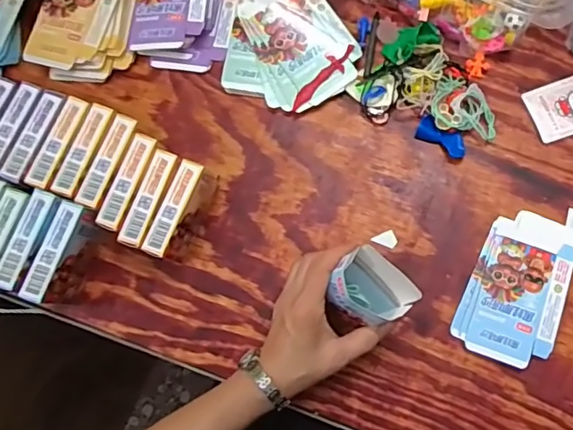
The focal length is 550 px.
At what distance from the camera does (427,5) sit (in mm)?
580

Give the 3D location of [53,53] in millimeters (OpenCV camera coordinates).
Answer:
(-247, -177, 640)

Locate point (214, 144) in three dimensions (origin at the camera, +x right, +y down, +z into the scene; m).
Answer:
(-0.074, -0.077, 0.614)

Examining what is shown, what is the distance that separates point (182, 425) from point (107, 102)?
1.169ft

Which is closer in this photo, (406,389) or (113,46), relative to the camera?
(406,389)

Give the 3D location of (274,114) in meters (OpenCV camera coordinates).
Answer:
(-0.010, -0.110, 0.608)

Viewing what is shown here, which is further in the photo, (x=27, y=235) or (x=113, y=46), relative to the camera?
(x=113, y=46)

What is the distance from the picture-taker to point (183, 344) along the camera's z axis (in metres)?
0.576

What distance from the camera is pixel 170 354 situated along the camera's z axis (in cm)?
57.5

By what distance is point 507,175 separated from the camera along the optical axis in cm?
56.0

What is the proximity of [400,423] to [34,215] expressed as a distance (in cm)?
39.3

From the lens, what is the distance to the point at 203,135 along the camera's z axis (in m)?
0.619

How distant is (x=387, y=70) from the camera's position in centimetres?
58.5

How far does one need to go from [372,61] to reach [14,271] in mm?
407

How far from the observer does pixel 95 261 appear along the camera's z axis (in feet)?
1.957

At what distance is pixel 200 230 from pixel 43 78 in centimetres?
25.5

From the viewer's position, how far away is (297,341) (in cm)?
47.7

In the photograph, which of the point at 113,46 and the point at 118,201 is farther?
the point at 113,46

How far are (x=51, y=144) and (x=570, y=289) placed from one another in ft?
1.729

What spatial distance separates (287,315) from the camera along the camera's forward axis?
1.582 feet

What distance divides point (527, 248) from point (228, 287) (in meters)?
0.308
